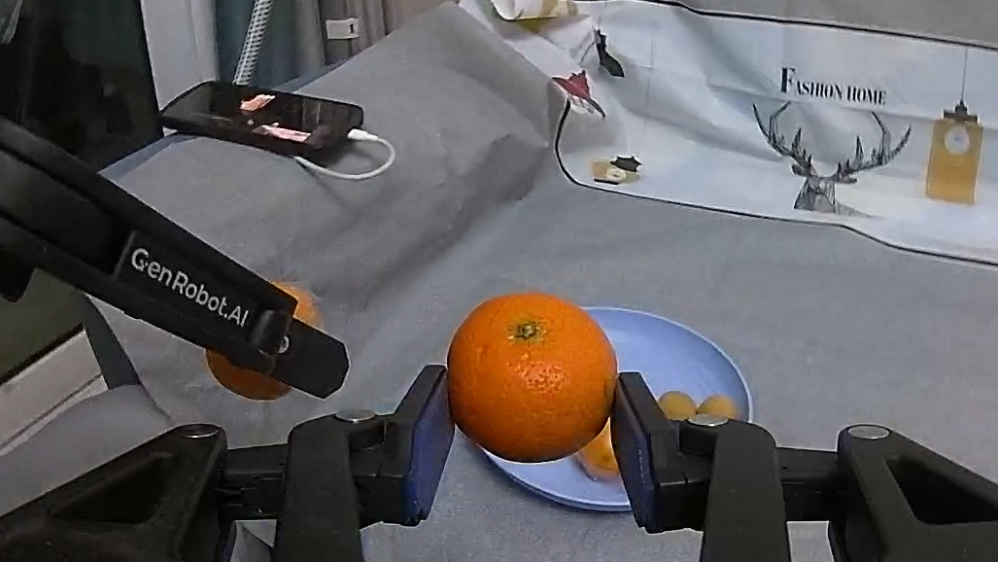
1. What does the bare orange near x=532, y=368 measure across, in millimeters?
31 millimeters
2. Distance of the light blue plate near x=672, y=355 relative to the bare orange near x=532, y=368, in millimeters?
422 millimeters
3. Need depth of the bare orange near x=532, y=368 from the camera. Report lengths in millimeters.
126 millimeters
